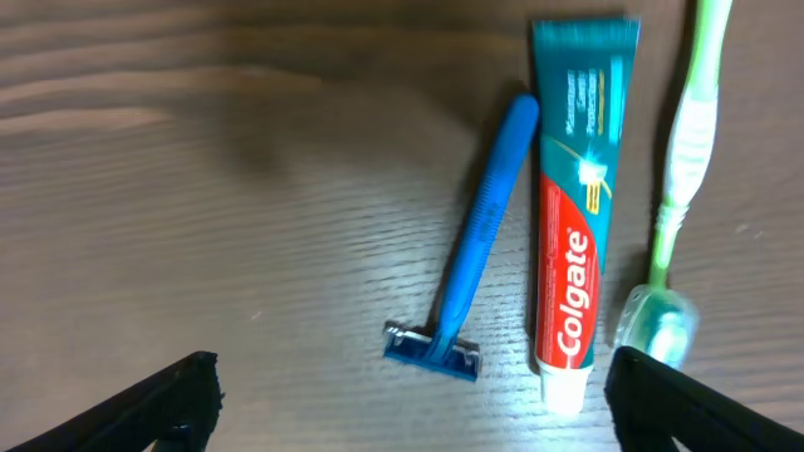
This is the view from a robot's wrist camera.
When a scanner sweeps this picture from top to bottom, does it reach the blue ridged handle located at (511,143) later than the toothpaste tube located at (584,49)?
Yes.

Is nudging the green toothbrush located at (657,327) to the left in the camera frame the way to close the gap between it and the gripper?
Yes.

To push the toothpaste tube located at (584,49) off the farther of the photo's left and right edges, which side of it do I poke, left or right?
Right.

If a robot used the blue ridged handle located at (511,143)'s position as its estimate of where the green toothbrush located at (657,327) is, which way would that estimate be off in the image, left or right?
Left.

